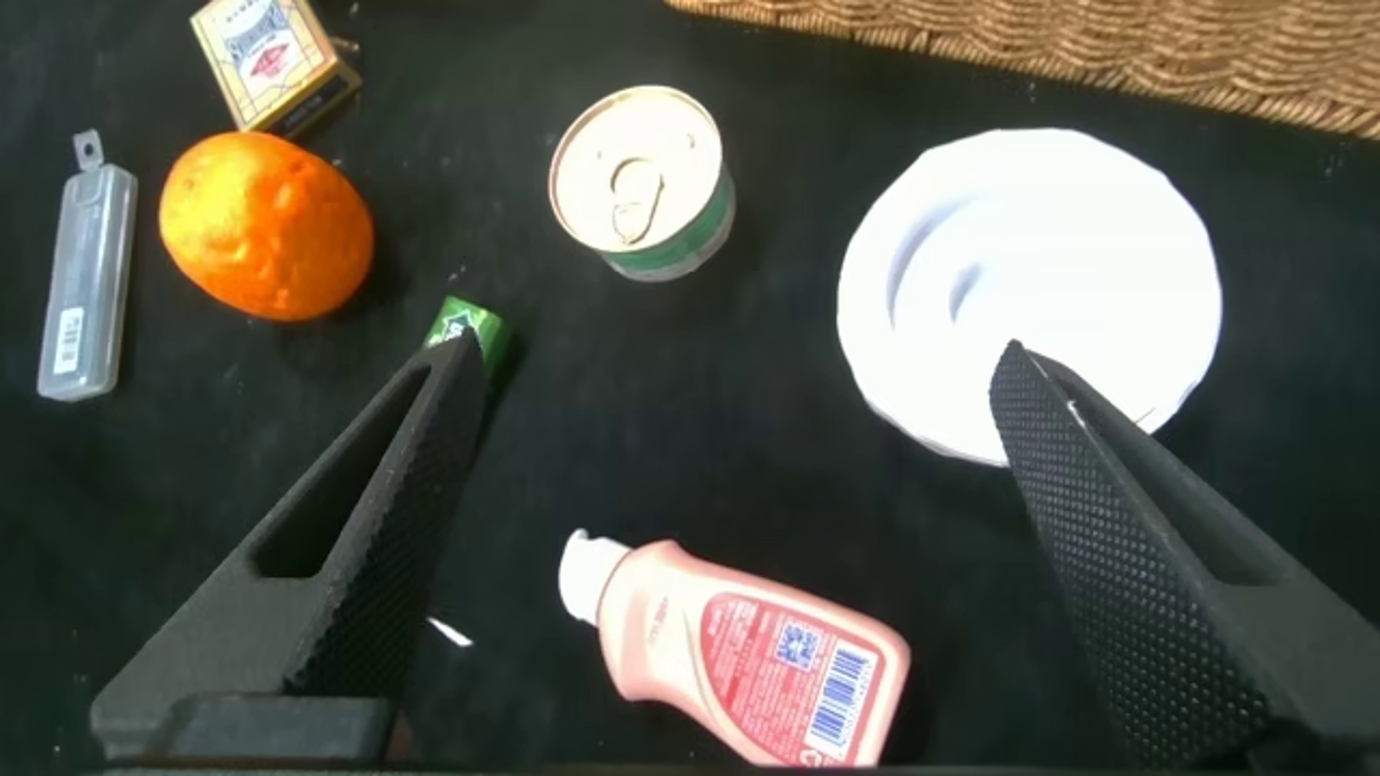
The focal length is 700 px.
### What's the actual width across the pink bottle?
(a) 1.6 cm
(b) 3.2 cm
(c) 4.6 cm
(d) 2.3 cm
(c) 4.6 cm

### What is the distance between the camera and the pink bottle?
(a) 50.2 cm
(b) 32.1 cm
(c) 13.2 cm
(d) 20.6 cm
(d) 20.6 cm

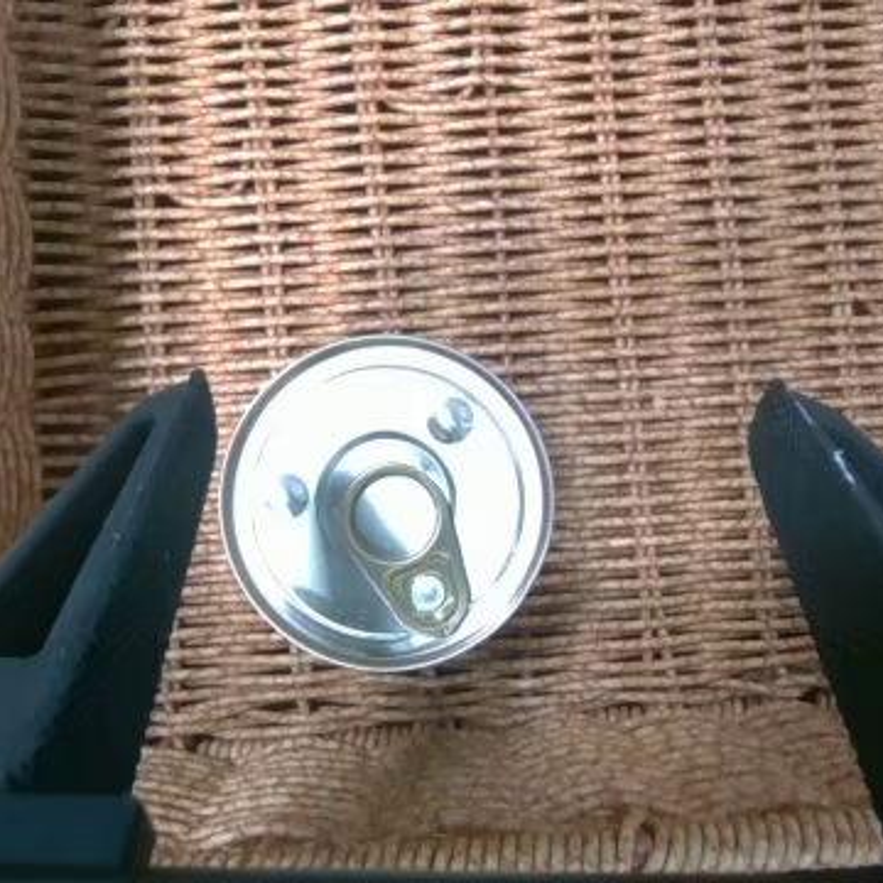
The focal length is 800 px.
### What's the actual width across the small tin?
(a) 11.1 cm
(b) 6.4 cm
(b) 6.4 cm

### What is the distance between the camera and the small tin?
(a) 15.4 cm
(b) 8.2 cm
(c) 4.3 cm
(a) 15.4 cm

